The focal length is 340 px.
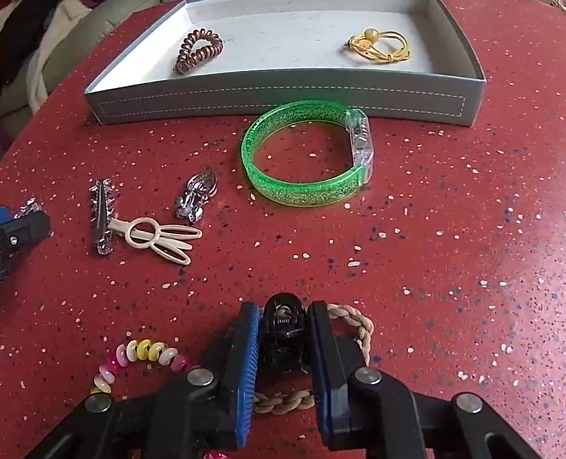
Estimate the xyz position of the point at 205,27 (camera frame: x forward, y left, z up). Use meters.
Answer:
(0.332, 0.089, 0.234)

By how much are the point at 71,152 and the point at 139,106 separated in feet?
0.263

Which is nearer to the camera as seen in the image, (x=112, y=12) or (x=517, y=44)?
(x=517, y=44)

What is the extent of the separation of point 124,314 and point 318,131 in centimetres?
15.2

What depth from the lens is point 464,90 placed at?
16.5cm

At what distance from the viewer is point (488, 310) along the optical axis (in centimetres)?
12.4

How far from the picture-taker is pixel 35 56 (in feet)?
2.448

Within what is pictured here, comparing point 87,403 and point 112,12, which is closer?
point 87,403

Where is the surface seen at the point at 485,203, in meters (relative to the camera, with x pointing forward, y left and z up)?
(0.154, -0.107, 0.013)

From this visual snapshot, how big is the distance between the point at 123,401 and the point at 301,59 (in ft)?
0.854

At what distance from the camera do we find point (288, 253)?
0.156 meters

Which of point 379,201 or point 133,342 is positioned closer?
point 133,342

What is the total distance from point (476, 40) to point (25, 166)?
0.464 m

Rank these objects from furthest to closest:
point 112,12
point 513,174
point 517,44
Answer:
point 112,12, point 517,44, point 513,174

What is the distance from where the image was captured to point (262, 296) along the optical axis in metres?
0.145

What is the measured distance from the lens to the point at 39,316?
155 mm

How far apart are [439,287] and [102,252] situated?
0.173 m

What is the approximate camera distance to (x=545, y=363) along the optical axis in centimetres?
10.4

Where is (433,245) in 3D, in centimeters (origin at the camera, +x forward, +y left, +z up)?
(14.7, -7.0, -0.7)

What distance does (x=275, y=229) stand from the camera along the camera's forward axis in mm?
165

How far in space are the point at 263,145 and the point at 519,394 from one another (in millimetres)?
190

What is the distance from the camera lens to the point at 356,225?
0.159 meters

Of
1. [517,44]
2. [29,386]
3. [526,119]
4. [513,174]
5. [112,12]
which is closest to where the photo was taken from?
[29,386]
